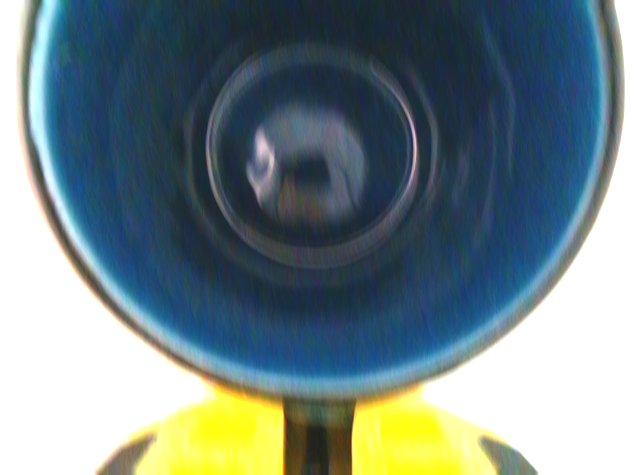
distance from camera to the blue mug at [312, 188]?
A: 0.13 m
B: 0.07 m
A: 0.13 m
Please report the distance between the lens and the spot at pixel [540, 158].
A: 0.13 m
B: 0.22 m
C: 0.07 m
C: 0.07 m
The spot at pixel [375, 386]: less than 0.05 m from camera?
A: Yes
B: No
B: No
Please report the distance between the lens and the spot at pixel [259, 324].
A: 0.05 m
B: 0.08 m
B: 0.08 m
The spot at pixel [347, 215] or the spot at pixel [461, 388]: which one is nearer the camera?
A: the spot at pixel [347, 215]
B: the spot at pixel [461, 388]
A: the spot at pixel [347, 215]
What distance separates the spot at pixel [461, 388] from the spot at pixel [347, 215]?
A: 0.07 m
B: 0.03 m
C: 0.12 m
C: 0.12 m
